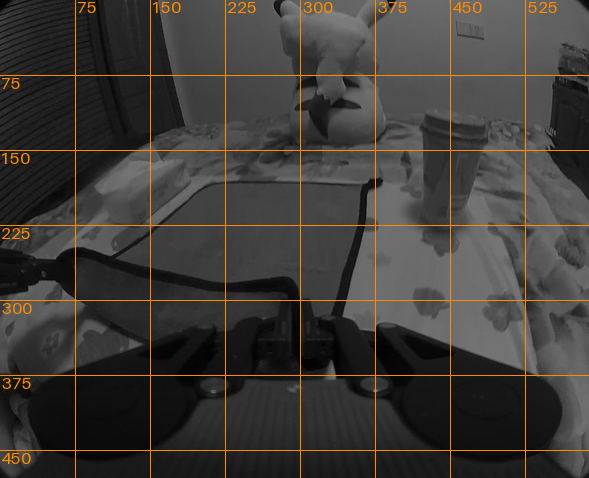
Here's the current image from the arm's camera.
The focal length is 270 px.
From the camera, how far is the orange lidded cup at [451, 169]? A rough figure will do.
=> 25 cm
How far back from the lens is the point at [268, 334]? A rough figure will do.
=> 9 cm
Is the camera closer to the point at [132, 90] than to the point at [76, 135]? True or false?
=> false
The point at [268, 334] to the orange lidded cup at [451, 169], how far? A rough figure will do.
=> 27 cm
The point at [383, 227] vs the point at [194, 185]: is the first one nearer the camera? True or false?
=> true
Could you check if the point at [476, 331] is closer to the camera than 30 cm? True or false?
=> true
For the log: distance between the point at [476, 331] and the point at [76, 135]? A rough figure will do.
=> 110 cm
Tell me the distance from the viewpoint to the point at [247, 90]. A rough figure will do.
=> 158 cm
